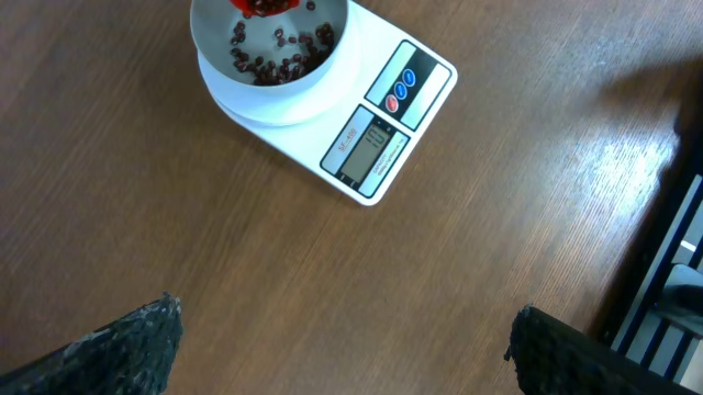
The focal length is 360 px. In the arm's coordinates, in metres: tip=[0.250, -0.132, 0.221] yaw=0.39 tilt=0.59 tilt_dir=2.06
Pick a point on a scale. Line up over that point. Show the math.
Scale: pixel (347, 130)
Where the gripper would land: (367, 267)
Offset right in the picture ≈ -0.017 m
Offset up in the picture ≈ 0.122 m
Picture right, in the arm's axes = (cos(yaw), sin(yaw)) = (cos(0.39), sin(0.39)) = (0.925, 0.380)
Picture up, in the arm's axes = (-sin(yaw), cos(yaw)) = (-0.380, 0.925)
Move = offset right × picture right + offset up × picture up = -0.017 × (0.925, 0.380) + 0.122 × (-0.380, 0.925) = (-0.062, 0.106) m
Goal = tip + move = (0.250, -0.132) + (-0.062, 0.106) = (0.188, -0.026) m
Distance to move = √((-0.062)² + 0.106²) = 0.123 m
Lined up already (within 0.02 m)? 0.123 ≥ 0.02, so no
